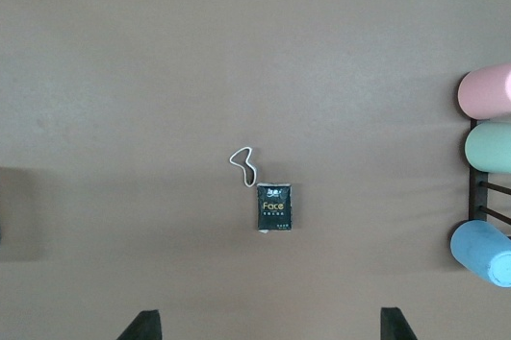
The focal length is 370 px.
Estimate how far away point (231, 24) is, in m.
0.555
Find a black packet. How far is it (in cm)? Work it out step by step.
Location: (272, 195)
Endpoints: (274, 183), (274, 230)
Span in pixels = 230 - 183 = 47 px
Real span ~ 7.4 cm
Depth = focal length * real span / span in pixels = 370 * 7.4 / 47 = 58.3 cm
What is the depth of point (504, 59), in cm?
55.5
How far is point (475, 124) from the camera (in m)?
0.564
